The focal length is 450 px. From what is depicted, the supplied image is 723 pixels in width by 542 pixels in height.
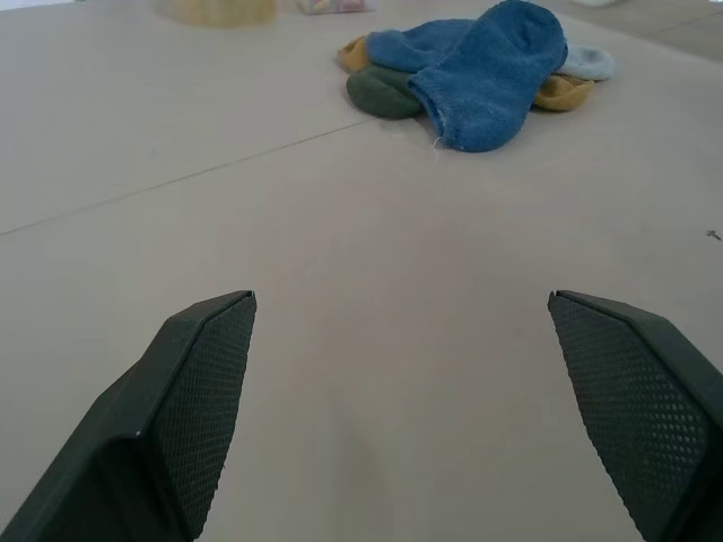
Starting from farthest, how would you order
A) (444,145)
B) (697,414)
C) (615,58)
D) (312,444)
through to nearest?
(615,58) > (444,145) > (312,444) > (697,414)

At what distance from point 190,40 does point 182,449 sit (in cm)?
48.0

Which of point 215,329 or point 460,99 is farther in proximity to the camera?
point 460,99

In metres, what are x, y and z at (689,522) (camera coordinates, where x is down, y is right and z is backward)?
(0.035, 0.045, -0.061)

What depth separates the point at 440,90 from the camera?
0.331m

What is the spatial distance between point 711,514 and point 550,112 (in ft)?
1.172

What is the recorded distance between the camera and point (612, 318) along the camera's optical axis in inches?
3.08

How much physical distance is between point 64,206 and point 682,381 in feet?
0.970

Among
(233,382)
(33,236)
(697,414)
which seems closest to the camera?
(697,414)

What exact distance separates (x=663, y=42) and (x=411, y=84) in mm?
340

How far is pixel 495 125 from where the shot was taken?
0.312 metres

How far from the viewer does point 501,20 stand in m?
0.368

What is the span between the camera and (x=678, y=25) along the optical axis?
523 millimetres

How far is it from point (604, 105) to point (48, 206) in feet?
1.365

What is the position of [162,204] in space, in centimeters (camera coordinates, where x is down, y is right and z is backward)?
(-3.9, -11.5, -25.9)

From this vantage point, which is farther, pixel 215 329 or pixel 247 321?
pixel 247 321

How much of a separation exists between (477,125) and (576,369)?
0.829 ft

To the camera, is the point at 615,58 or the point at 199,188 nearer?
the point at 199,188

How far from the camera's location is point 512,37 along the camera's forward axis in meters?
0.374

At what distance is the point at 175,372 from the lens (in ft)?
0.212

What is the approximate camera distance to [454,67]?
35.9cm

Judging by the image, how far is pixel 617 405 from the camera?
0.076 meters

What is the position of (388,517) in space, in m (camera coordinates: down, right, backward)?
(0.075, 0.008, -0.134)
